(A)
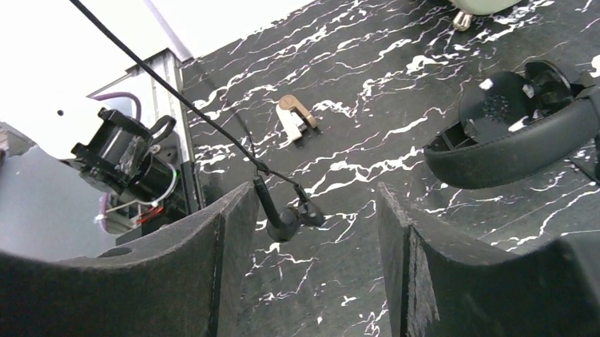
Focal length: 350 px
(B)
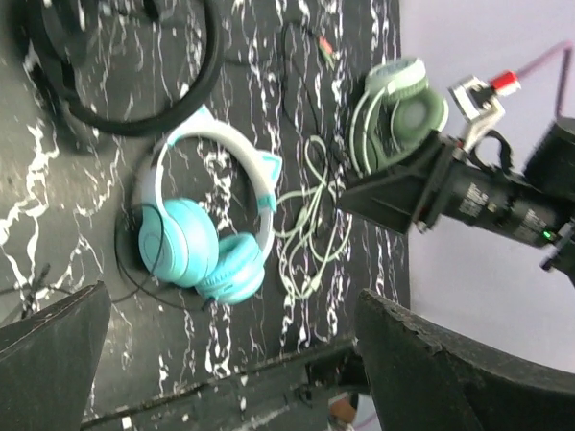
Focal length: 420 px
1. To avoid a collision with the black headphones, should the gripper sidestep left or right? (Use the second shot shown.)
right
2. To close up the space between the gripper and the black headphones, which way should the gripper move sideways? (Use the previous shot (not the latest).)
right
